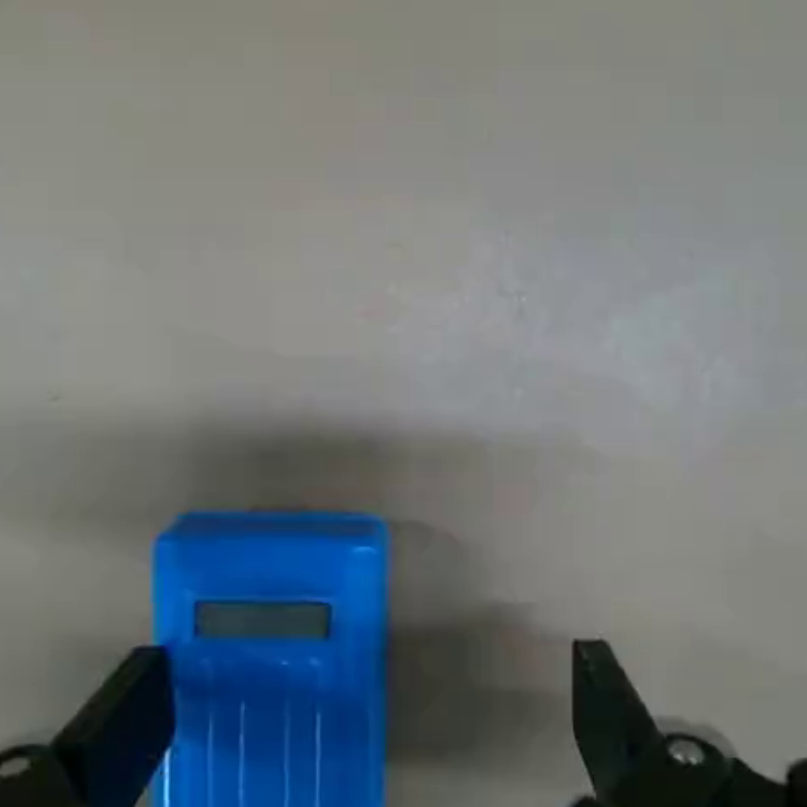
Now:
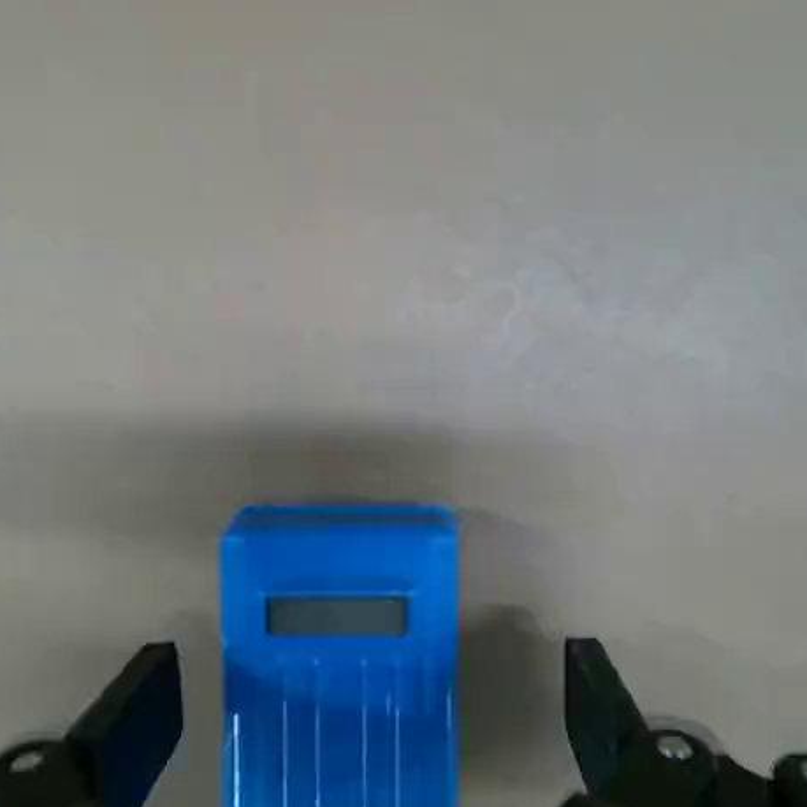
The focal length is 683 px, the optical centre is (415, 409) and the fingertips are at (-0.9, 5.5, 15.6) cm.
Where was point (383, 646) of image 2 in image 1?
[307, 650]
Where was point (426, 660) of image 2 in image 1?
[348, 664]
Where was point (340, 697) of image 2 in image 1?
[264, 699]
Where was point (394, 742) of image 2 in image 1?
[316, 744]
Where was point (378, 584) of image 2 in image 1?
[302, 591]
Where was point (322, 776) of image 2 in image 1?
[247, 776]
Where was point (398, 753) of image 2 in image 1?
[319, 755]
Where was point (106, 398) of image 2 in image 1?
[54, 401]
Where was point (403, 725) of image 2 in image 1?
[325, 728]
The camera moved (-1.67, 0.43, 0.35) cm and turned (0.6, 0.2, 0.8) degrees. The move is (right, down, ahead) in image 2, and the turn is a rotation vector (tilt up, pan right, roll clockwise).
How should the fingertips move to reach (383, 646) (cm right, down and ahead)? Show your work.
Match in image 1: (307, 650)
Lens distortion: small
With the camera's turn undone = (307, 650) rotated by (-0.6, -0.2, -0.8) degrees = (308, 660)
Disparity in x = 308 - 383 = -75 px
Pixels from centre = 308 - 415 = -107 px
Depth = (focal length × move right - pixels from centre × move ahead) / disparity = (683 × (-1.67) - (-107) × 0.35) / (-75) = (-1140.61 - (-37.45)) / (-75) = -1103.16 / (-75) = 14.7 cm
Right of the camera = (x - centre x) × depth / focal length = (383 - 415) × 14.7 / 683 = -0.7 cm
Down from the camera = (y - centre y) × depth / focal length = (646 - 409) × 14.7 / 683 = 5.1 cm
Offset = (right, down, depth) - fingertips = (-0.7, 5.1, 14.7) - (-0.9, 5.5, 15.6) = (0.2, -0.4, -0.9) cm
Between the fingers? yes
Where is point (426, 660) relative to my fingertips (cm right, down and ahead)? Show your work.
Match in image 1: (348, 664)
Lens distortion: small
With the camera's turn undone = (348, 664) rotated by (-0.6, -0.2, -0.8) degrees = (349, 673)
Disparity in x = 349 - 426 = -77 px
Pixels from centre = 349 - 415 = -66 px
Depth = (focal length × move right - pixels from centre × move ahead) / disparity = (683 × (-1.67) - (-66) × 0.35) / (-77) = (-1140.61 - (-23.1)) / (-77) = -1117.51 / (-77) = 14.5 cm
Right of the camera = (x - centre x) × depth / focal length = (426 - 415) × 14.5 / 683 = 0.2 cm
Down from the camera = (y - centre y) × depth / focal length = (660 - 409) × 14.5 / 683 = 5.3 cm
Offset = (right, down, depth) - fingertips = (0.2, 5.3, 14.5) - (-0.9, 5.5, 15.6) = (1.1, -0.2, -1.1) cm
Between the fingers? yes
